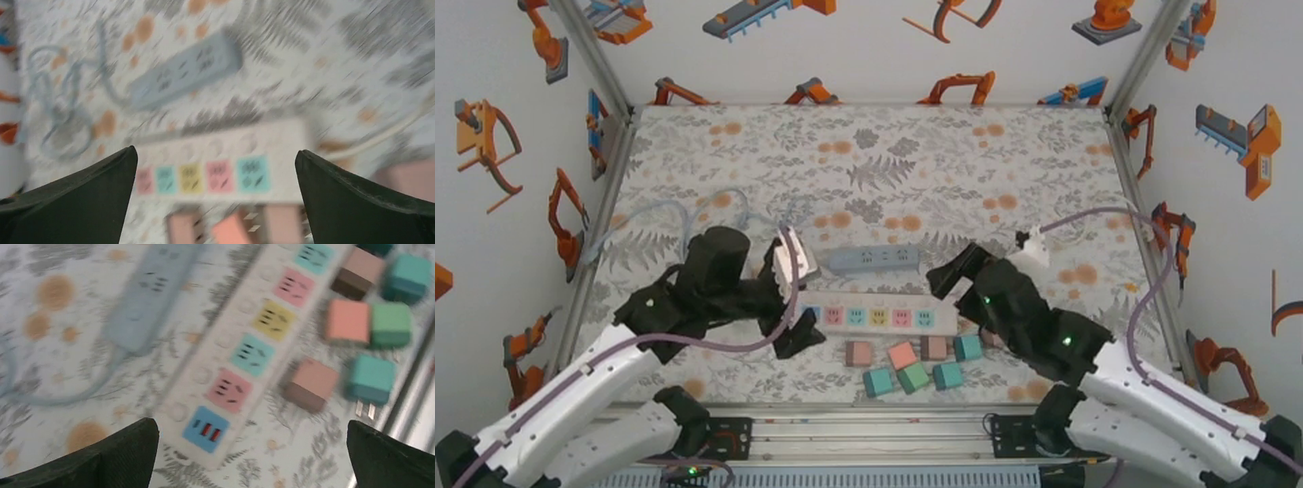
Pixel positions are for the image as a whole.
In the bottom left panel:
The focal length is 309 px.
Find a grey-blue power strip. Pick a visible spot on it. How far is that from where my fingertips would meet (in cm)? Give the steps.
Where the fingertips would meet: pixel (250, 425), depth: about 14.9 cm
Grey-blue power strip: pixel (154, 279), depth: about 31.5 cm
Ahead = object depth - fingertip depth = 31.5 - 14.9 = 16.6 cm
Right of the fingertips: about -9.8 cm
Down from the fingertips: about -12.9 cm
Straight-line distance = sqrt(ahead^2 + right^2 + down^2) = sqrt(16.6^2 + (-9.8)^2 + (-12.9)^2) = 23.2 cm
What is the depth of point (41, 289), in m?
0.340
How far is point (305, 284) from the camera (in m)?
0.315
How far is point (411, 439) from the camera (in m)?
0.322
